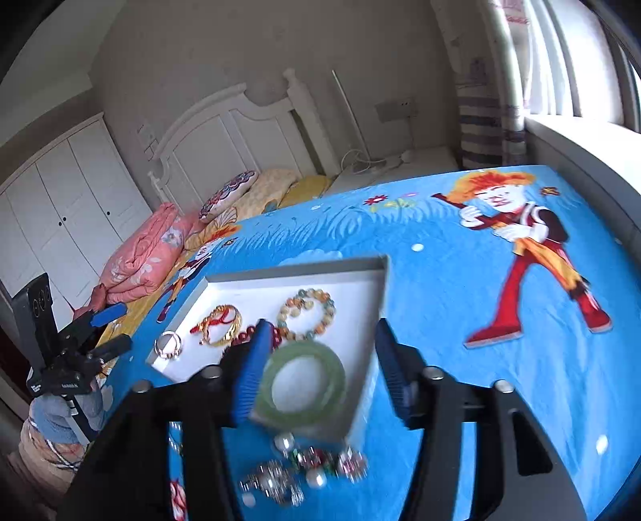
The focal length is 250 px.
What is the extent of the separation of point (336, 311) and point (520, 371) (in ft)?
0.587

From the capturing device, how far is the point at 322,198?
498mm

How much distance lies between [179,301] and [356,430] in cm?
41.8

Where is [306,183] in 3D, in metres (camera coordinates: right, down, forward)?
(-0.074, -0.385, 1.128)

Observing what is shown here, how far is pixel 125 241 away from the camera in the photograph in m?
1.103

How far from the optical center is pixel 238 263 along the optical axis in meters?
0.425

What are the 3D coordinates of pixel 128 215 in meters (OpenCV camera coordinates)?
(-1.854, -0.474, 1.792)

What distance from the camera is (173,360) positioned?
279 mm

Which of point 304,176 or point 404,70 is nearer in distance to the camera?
point 404,70

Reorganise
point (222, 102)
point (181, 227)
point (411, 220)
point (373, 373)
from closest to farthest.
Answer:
point (373, 373)
point (411, 220)
point (222, 102)
point (181, 227)

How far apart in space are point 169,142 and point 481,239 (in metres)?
1.830

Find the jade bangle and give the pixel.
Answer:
[305, 385]

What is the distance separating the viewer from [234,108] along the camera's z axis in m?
1.060

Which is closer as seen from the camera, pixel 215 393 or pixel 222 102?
pixel 215 393

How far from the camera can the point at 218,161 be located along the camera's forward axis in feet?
4.353

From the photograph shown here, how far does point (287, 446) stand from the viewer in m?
0.143

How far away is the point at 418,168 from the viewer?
80.9 centimetres

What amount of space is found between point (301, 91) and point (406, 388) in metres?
1.176
